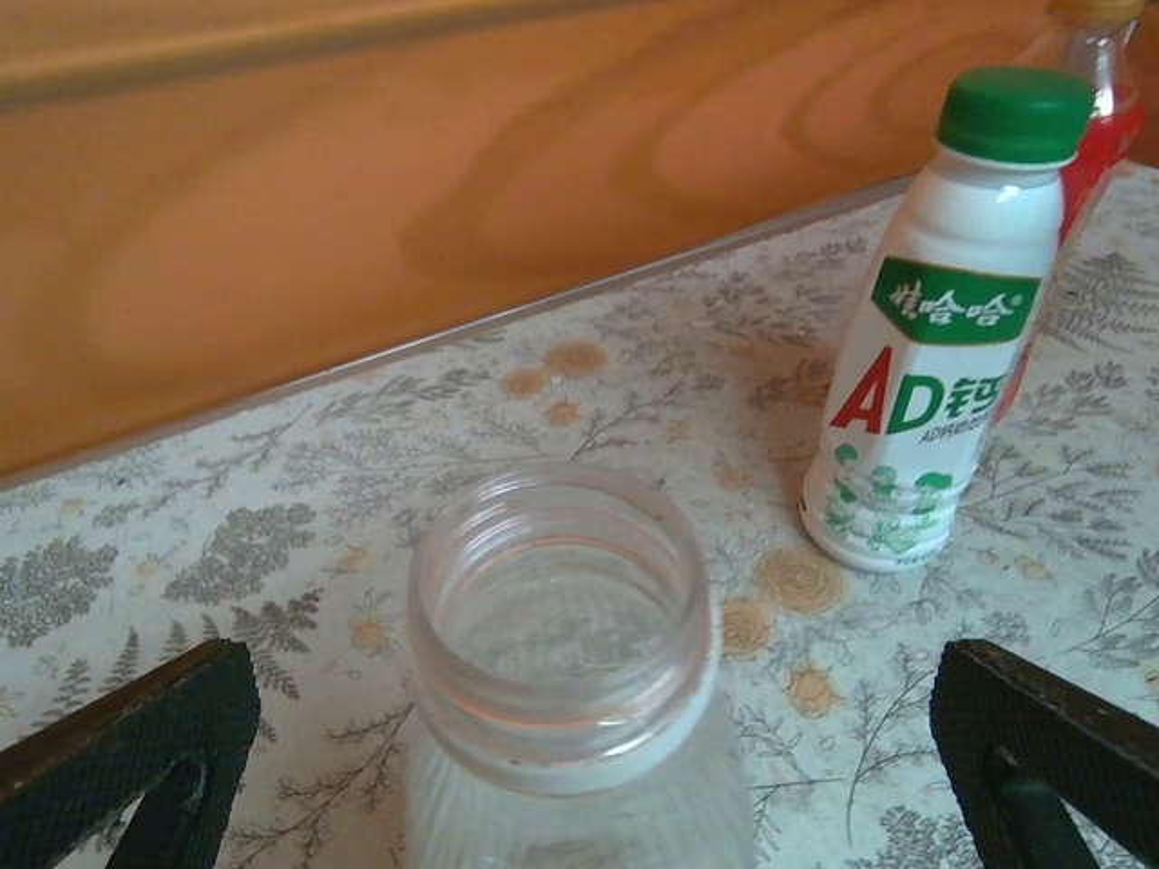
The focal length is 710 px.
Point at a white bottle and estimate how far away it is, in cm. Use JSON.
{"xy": [935, 335], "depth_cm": 23.9}
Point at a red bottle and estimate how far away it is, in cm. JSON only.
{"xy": [1083, 44], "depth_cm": 26.7}
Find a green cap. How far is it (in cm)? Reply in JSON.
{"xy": [1004, 113], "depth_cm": 20.2}
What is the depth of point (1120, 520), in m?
0.34
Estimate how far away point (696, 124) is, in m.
0.54
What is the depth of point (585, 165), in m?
0.51
